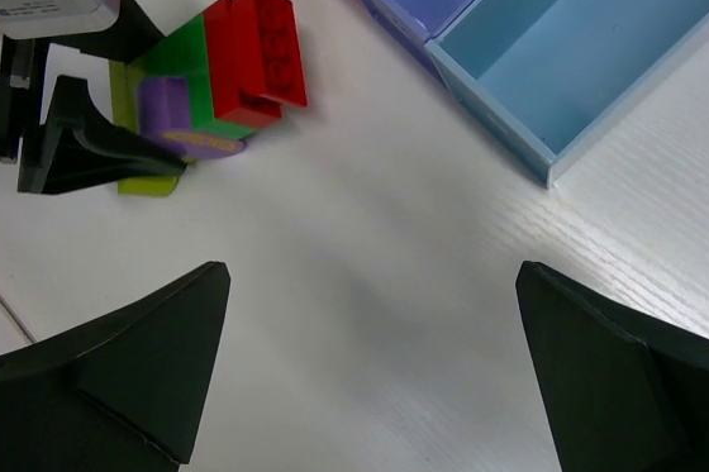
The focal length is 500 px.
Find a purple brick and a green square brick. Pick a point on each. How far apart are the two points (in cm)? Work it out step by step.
Purple brick: pixel (163, 104), depth ≈ 26.6 cm
Green square brick: pixel (181, 53), depth ≈ 27.7 cm
Gap in the image plane ≈ 3.1 cm
Depth gap = 27.7 - 26.6 = 1.1 cm
Total distance = √(gap in the image plane² + depth gap²) = √(3.1² + 1.1²) = 3.3 cm
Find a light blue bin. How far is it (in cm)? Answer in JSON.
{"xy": [583, 22], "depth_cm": 26.1}
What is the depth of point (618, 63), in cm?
25.4
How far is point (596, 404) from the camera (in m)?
0.098
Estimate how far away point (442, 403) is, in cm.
26.3
